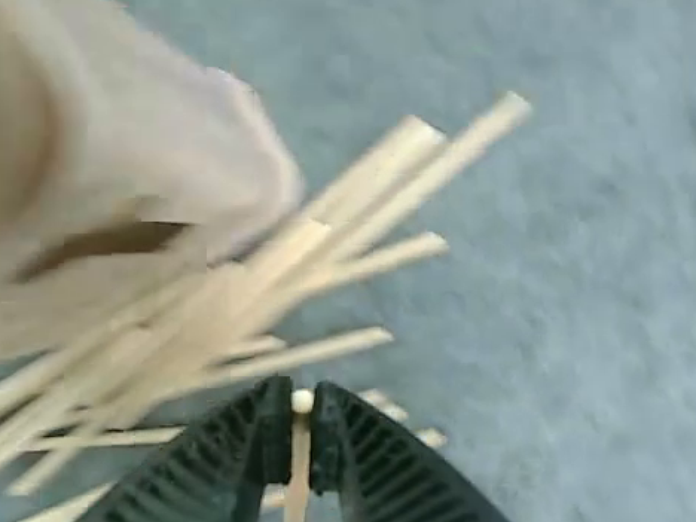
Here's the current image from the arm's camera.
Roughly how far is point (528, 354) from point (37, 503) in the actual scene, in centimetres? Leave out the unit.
23.9
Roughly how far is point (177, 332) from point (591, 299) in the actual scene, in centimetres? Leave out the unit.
17.4
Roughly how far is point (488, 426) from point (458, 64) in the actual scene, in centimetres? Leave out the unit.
14.8
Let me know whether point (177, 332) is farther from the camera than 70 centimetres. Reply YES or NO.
NO
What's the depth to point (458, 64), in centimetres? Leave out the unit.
27.2
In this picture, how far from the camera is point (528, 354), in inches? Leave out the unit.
10.7
